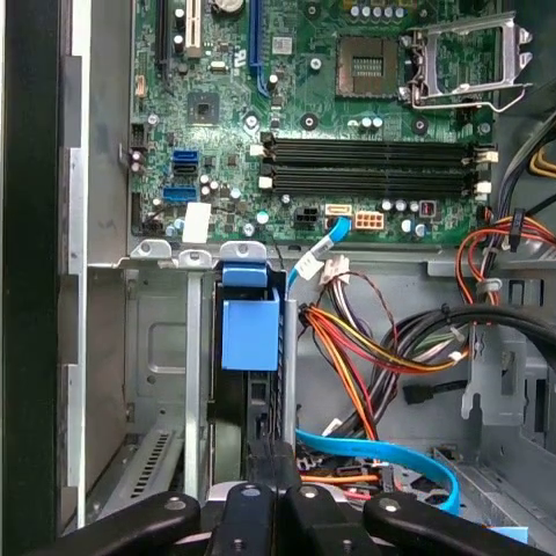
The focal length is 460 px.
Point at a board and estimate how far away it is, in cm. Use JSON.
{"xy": [213, 112], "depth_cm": 30.6}
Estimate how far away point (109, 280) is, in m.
0.28
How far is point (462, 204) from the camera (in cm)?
30.8
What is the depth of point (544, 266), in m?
0.24
